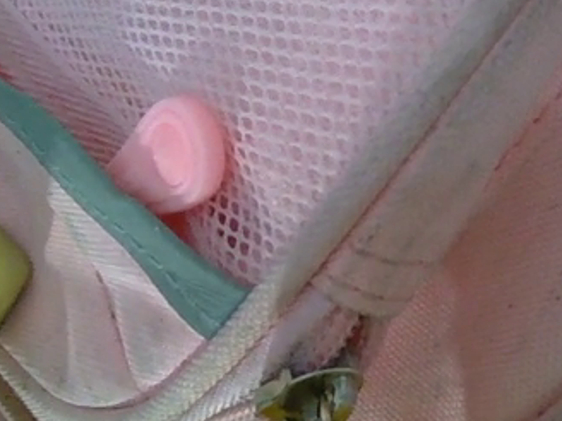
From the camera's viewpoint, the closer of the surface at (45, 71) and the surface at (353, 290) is the surface at (353, 290).
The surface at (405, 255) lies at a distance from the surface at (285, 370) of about 2.2 cm.
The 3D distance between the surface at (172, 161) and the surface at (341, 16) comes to 3.1 cm.
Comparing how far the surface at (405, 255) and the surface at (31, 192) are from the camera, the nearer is the surface at (405, 255).
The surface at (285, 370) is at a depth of 9.0 cm.
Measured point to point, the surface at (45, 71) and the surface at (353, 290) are 6.6 cm apart.
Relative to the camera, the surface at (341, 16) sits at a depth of 8.4 cm.
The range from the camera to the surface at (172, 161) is 9.5 cm.
